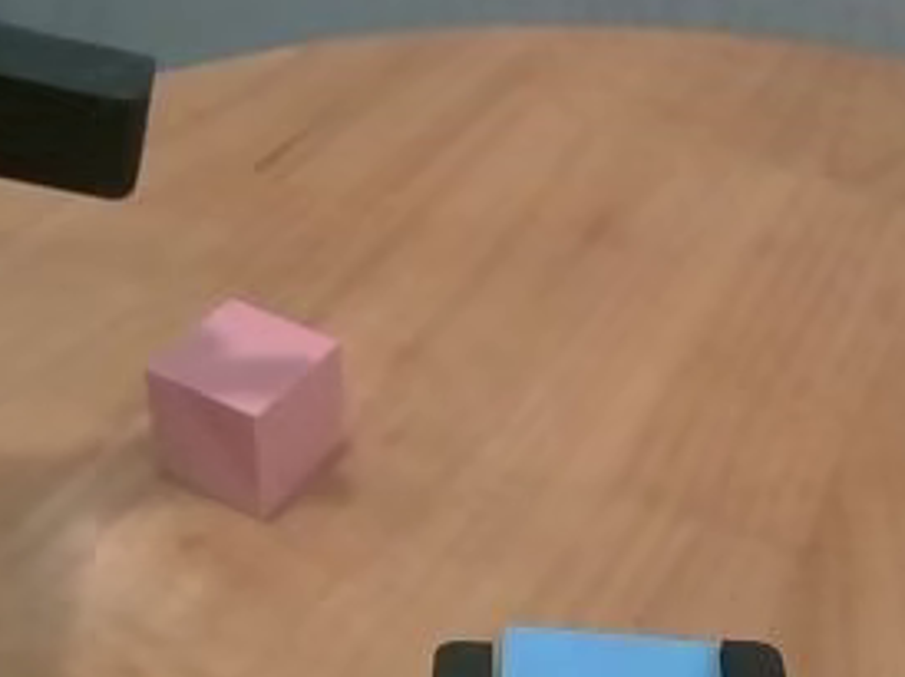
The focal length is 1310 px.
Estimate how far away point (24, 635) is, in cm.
25.3
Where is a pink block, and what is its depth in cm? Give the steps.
Position in the image: (249, 388)
Edge pixels: (148, 368), (339, 444)
Size in pixels = sqrt((339 - 148)**2 + (444 - 368)**2) = 206 px
Physical size ~ 4.6 cm
Distance from the camera = focal length * physical size / size in pixels = 1310 * 4.6 / 206 = 29.3 cm
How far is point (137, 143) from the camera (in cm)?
15.2
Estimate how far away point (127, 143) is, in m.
0.151
